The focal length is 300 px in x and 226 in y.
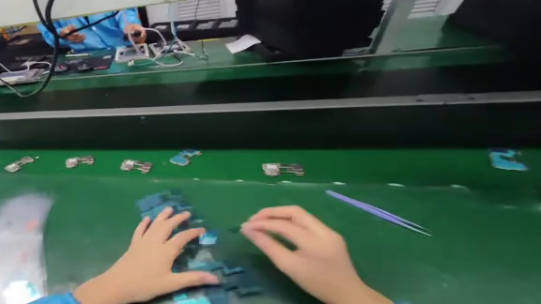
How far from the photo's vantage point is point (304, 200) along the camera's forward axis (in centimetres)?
57.7

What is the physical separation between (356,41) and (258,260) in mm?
935

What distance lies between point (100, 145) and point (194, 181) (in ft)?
1.01

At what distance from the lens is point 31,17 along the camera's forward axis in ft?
0.85

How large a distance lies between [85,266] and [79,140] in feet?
1.44

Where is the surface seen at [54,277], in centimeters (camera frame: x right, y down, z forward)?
(-30.0, 25.7, 37.7)

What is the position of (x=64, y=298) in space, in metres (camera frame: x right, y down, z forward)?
(-0.237, 0.247, 0.320)

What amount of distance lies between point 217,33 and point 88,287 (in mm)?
1437

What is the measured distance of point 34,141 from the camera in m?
0.64

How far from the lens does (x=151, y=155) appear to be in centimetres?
63.6

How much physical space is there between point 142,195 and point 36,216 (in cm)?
21.1

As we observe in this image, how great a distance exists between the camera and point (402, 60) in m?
1.20

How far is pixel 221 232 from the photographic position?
1.626 feet

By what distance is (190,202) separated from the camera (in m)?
0.53

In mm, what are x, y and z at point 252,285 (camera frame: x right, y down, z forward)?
(-25, 228, 435)

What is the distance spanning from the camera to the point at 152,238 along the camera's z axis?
16.63 inches

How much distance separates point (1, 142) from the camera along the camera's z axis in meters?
0.62
